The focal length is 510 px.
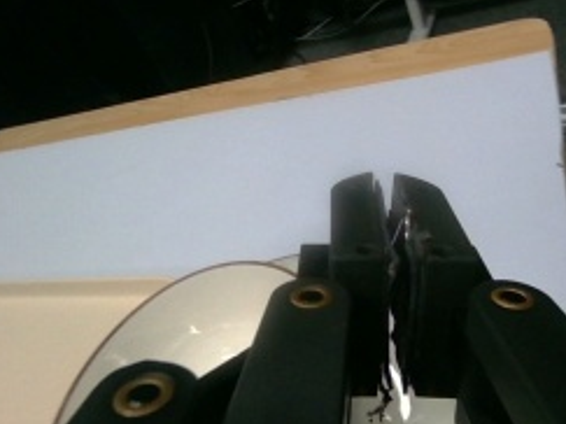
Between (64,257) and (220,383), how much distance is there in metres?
0.40

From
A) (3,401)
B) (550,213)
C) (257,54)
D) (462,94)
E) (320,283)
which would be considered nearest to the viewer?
(320,283)

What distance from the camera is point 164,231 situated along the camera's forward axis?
0.39 metres

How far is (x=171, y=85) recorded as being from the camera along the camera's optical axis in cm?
164.4

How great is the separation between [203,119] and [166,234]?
15.6cm

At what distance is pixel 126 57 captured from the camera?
158.8 centimetres

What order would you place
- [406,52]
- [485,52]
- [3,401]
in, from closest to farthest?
[3,401], [485,52], [406,52]

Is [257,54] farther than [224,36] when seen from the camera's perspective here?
Yes

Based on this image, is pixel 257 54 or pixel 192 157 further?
pixel 257 54

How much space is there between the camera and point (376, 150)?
0.36 metres

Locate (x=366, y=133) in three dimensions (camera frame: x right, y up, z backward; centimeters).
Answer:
(6.4, 5.9, -37.6)

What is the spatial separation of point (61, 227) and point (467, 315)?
0.45 meters

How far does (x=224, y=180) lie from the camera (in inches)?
16.17

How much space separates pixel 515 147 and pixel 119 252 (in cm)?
29.3

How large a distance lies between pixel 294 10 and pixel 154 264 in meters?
1.96

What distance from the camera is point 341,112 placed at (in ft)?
1.35

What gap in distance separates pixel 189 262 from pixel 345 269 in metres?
0.29

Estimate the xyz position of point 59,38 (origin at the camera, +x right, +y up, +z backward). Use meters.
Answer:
(-0.646, 0.506, -1.515)

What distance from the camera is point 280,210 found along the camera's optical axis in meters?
0.35

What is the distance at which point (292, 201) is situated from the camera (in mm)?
356

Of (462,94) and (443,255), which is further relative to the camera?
(462,94)

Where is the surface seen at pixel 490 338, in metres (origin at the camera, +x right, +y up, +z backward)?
(0.027, -0.017, -0.064)

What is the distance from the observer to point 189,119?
515 mm
